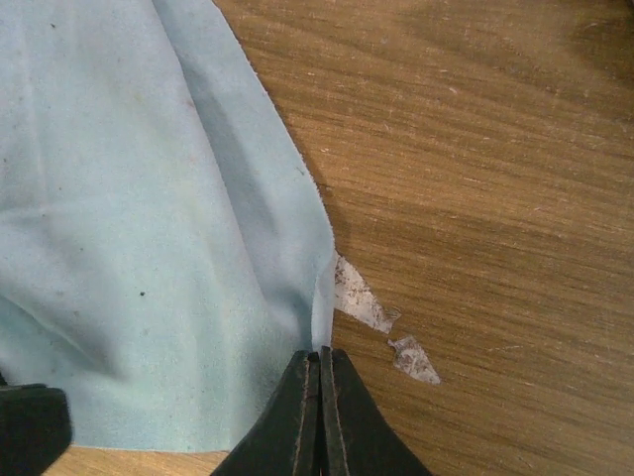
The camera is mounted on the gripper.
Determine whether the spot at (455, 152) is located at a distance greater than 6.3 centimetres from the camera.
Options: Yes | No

Yes

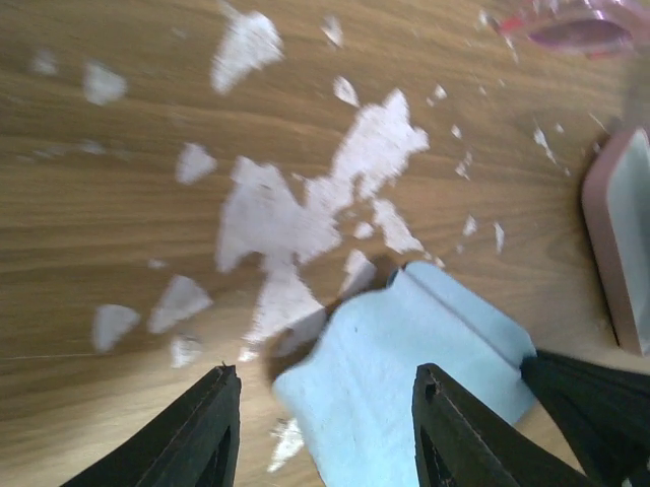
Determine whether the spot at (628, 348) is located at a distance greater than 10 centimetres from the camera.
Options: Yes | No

Yes

